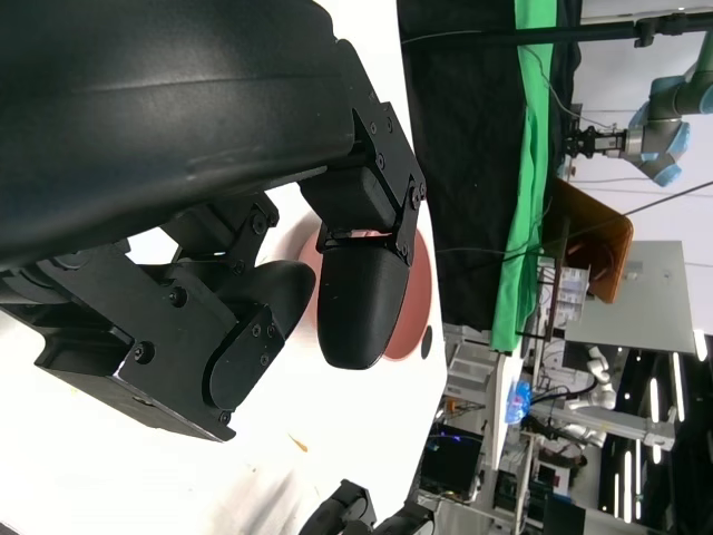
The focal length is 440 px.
distance camera to point column 555, row 132: 114 centimeters
point column 653, row 26 depth from viewpoint: 64 centimeters
point column 459, row 437 camera distance: 275 centimeters
point column 459, row 437 to point column 544, row 260 dist: 182 centimeters
point column 492, row 308 / point column 331, row 368 distance: 76 centimeters
distance from camera to point column 331, row 368: 45 centimeters
d(point column 653, row 26, point column 482, row 214): 44 centimeters
